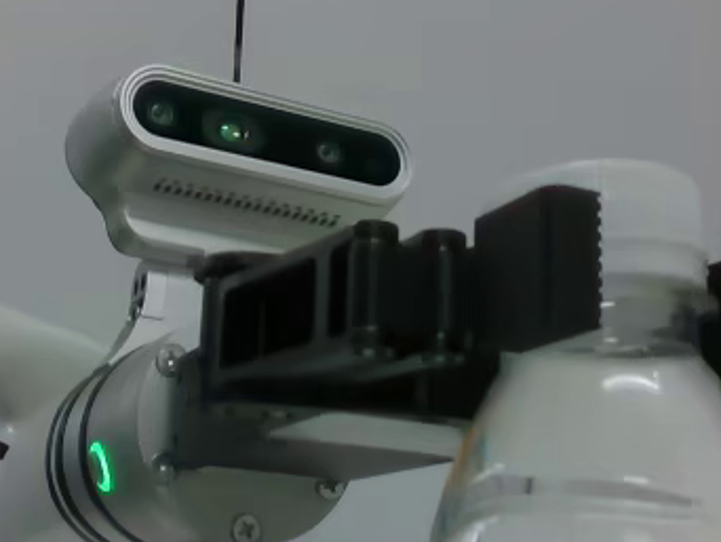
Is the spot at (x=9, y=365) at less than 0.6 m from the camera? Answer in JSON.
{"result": true}

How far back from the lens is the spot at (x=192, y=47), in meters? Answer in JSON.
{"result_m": 0.763}

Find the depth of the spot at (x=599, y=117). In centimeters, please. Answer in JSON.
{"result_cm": 79.6}

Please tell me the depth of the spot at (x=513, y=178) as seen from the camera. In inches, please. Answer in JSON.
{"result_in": 31.3}

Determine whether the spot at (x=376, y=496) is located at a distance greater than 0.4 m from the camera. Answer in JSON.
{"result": true}

